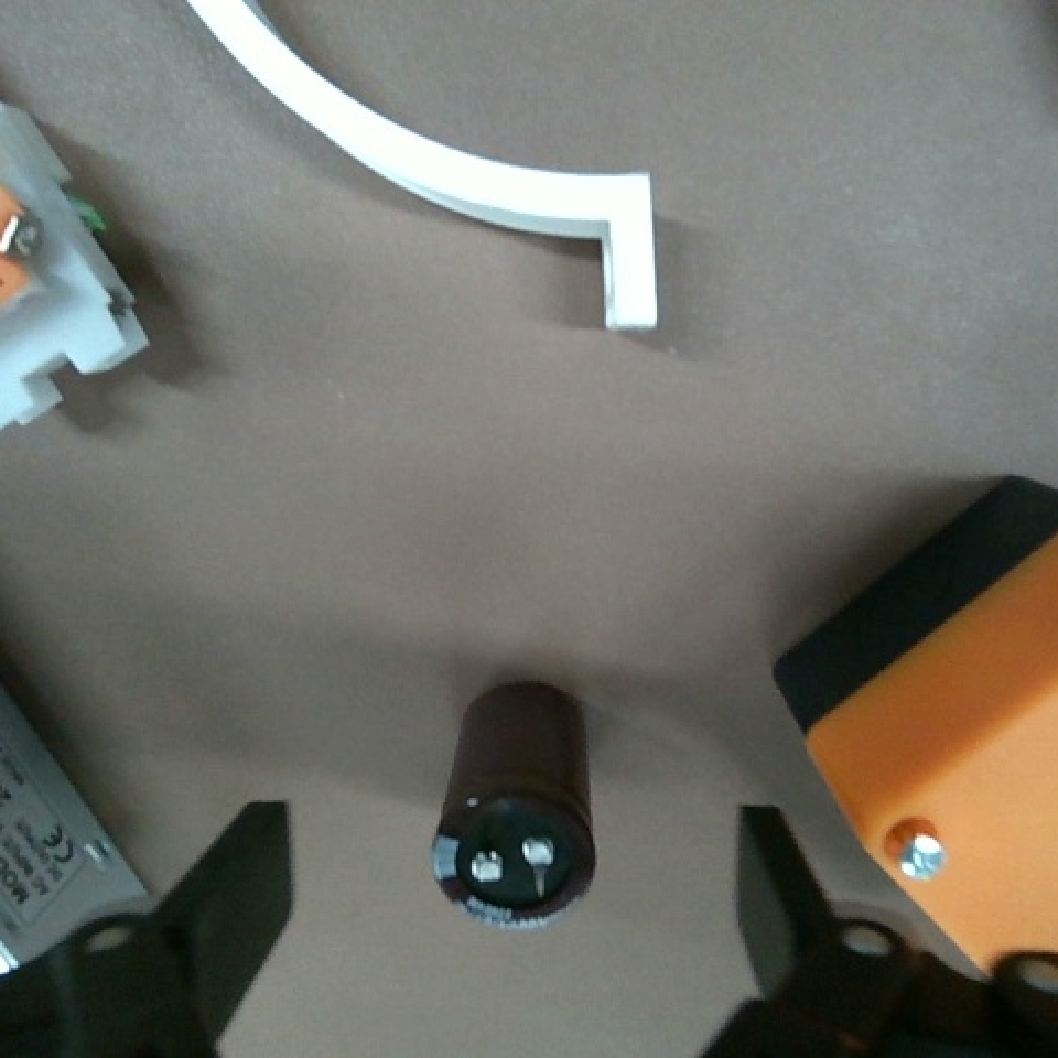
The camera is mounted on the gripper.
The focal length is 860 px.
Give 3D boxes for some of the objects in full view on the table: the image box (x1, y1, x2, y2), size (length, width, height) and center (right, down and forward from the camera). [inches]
- black cylindrical capacitor: [432, 683, 595, 928], [1.1, 1.1, 1.8], [-0.1, 2.1, 6.9] in

